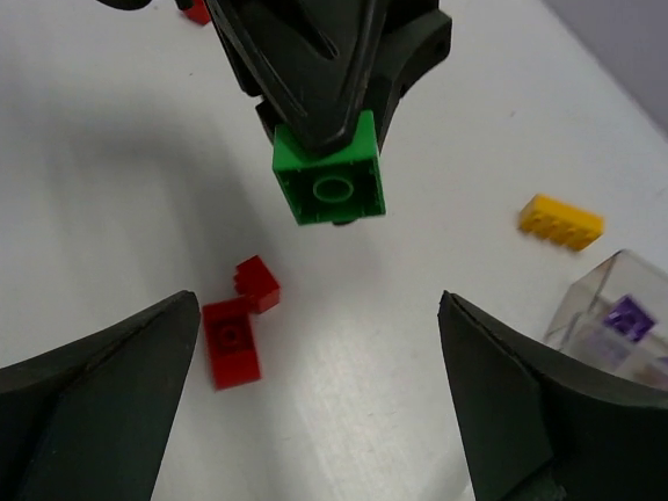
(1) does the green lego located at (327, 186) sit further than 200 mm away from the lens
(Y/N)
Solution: N
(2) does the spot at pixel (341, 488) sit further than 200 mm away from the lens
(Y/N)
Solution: Y
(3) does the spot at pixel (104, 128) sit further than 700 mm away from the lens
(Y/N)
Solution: N
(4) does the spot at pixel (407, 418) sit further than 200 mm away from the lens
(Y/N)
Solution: Y
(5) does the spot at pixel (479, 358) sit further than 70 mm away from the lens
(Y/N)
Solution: Y
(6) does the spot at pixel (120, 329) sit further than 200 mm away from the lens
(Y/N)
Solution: N
